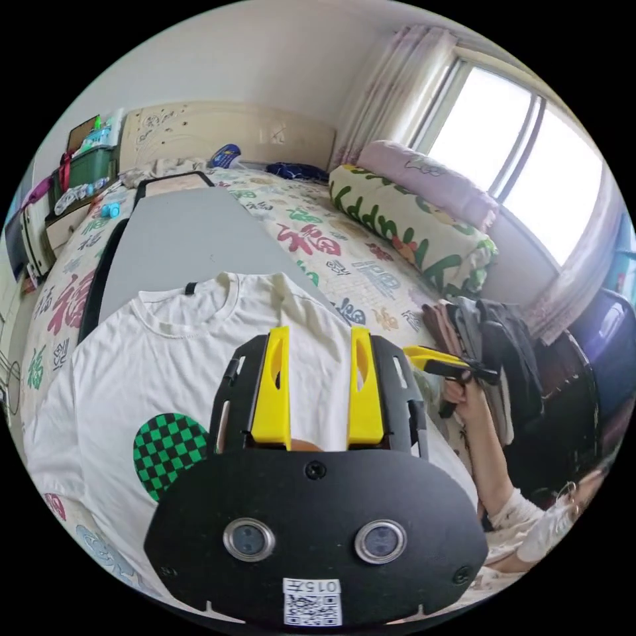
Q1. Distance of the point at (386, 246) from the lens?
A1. approx. 149.4 cm

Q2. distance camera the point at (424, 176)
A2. approx. 115.4 cm

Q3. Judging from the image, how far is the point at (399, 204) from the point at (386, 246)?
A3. approx. 38.6 cm

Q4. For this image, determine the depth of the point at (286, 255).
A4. approx. 85.1 cm

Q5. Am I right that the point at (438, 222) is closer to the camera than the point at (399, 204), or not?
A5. yes

